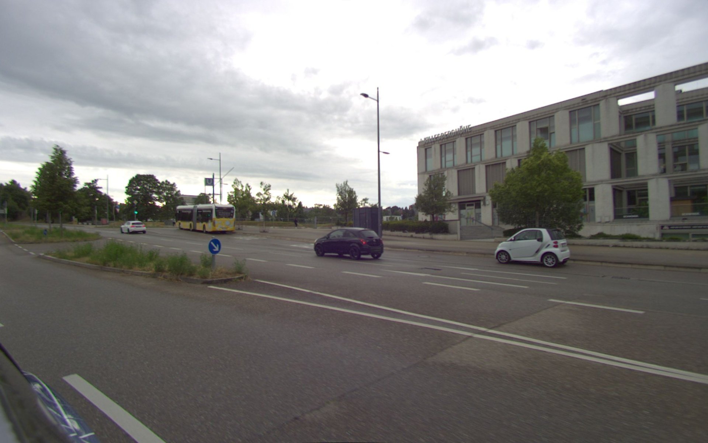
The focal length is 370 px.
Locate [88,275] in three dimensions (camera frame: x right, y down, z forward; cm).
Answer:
(-764, 157, 1081)

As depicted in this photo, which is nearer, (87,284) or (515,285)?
(87,284)

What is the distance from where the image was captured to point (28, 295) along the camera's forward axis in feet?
26.1

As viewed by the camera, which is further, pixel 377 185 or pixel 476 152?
pixel 476 152

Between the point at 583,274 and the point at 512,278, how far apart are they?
11.5ft

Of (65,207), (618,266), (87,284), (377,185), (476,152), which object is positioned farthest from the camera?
(476,152)

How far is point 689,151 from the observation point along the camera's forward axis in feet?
119

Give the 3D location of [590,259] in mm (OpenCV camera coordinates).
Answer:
(10618, 1663, 16171)

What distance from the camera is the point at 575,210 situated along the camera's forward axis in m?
25.2

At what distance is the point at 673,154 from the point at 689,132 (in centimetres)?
232

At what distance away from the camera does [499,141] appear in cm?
4614

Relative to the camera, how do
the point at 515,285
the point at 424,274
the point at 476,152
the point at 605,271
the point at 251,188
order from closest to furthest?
the point at 515,285 < the point at 424,274 < the point at 605,271 < the point at 476,152 < the point at 251,188

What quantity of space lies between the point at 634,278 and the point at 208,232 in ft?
128

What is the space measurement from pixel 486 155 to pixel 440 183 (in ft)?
46.7

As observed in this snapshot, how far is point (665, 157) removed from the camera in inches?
1470

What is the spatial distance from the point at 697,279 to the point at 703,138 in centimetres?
2640

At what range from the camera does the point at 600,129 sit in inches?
1404

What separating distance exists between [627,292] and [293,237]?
95.1 feet

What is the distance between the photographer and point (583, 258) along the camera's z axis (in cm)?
1629

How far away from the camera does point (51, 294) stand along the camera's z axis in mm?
7856

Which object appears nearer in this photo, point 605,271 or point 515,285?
point 515,285

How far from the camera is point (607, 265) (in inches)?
589

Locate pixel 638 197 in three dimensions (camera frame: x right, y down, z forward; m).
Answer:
(30.80, -2.33, 39.09)
